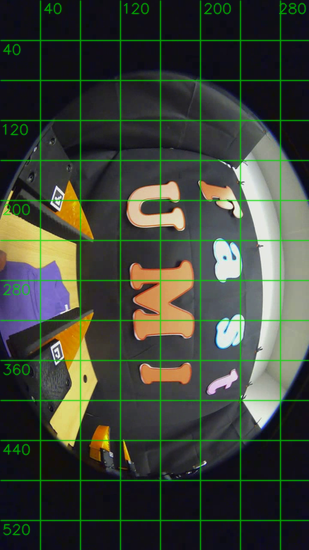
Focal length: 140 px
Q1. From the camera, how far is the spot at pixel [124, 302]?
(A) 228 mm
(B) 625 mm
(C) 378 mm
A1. B

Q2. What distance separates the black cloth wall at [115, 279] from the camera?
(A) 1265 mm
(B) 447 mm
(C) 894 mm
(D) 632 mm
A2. D

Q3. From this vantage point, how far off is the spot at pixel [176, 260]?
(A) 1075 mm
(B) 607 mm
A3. B

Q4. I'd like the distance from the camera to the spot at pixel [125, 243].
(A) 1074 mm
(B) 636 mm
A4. B

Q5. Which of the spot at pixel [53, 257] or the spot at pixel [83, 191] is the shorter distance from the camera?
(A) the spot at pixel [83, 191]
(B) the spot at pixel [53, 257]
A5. B

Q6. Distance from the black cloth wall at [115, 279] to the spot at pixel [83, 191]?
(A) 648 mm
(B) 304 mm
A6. A

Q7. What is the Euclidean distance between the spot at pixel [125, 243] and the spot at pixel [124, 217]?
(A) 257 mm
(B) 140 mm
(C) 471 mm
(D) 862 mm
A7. B

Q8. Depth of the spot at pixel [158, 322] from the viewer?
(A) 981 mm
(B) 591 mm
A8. B

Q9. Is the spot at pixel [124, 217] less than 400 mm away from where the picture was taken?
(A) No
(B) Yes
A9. A

